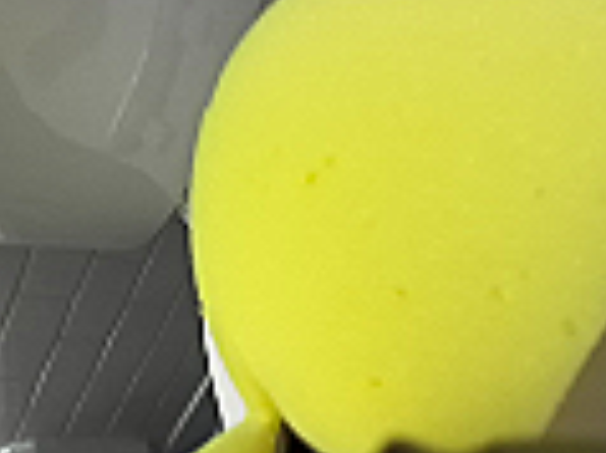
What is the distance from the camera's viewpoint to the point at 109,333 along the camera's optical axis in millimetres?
688

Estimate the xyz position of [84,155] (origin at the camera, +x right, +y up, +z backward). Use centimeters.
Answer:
(-17.3, 5.7, -33.7)

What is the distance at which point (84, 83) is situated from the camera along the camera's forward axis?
311 mm

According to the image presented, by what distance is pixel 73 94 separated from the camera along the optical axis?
311mm

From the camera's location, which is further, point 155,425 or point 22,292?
point 155,425

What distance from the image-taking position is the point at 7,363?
0.62 metres

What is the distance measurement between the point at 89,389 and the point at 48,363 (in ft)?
0.33

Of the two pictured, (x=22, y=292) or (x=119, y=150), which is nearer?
(x=119, y=150)

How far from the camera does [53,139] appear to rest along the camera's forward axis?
31.9cm

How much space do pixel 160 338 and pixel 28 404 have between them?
0.761 feet

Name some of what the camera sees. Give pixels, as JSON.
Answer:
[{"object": "sponge", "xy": [440, 206]}]

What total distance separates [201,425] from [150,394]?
7.46 inches

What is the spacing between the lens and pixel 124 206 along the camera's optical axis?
0.38m

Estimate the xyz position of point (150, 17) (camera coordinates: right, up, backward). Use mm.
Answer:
(-112, 153, -318)

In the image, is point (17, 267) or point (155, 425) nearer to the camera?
point (17, 267)

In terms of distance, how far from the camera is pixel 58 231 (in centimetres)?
37.5

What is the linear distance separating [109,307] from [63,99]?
437 mm

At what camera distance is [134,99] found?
1.107 feet
